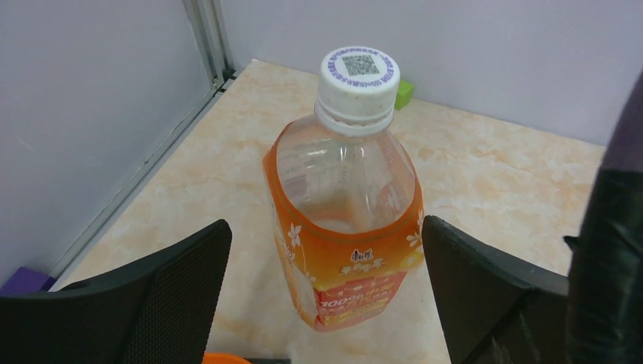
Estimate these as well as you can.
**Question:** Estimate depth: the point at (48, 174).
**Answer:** 0.295 m

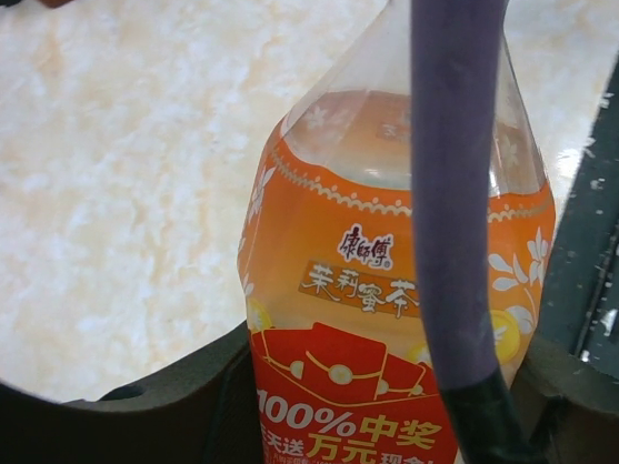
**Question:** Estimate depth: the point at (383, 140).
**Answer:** 0.086 m

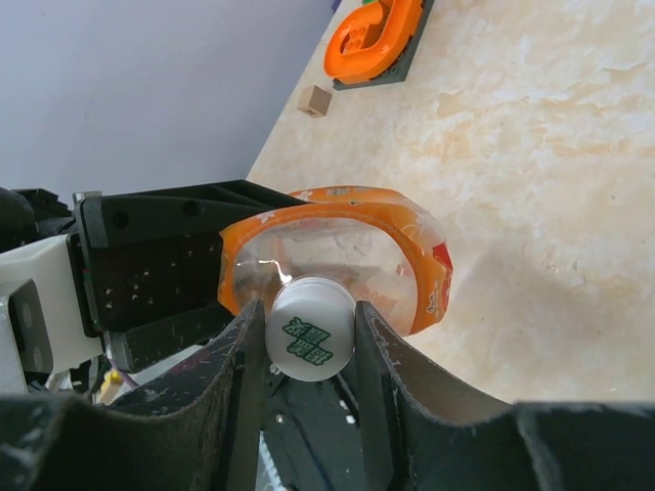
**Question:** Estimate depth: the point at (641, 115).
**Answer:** 0.289 m

